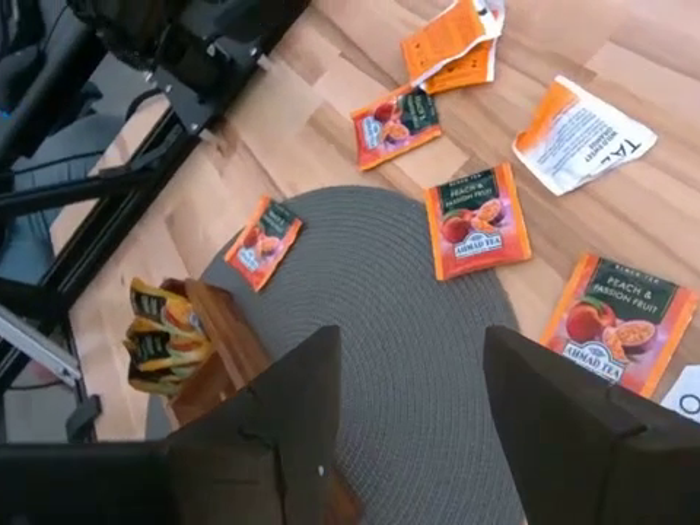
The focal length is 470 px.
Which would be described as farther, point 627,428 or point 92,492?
point 627,428

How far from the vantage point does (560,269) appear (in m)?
0.291

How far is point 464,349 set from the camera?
31.1cm

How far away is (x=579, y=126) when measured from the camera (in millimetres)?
304

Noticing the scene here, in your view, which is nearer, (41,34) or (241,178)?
(241,178)

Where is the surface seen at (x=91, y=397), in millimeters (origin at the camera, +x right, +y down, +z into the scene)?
(-289, 151, 536)

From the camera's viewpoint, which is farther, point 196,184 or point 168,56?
point 196,184

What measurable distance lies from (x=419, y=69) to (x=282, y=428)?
1.261ft

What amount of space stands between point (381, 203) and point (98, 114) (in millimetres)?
597

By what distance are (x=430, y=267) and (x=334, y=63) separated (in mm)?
254

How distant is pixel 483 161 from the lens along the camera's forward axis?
0.348 meters

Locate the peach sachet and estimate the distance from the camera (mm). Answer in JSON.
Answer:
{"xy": [617, 323], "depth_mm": 260}

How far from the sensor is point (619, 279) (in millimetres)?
267

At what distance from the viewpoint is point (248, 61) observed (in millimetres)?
527

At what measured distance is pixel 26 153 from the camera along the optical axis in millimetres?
851

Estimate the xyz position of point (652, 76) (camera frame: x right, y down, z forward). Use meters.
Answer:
(0.195, -0.120, 0.293)

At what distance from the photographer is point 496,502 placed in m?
0.271

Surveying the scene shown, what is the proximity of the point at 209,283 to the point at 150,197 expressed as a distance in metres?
0.184
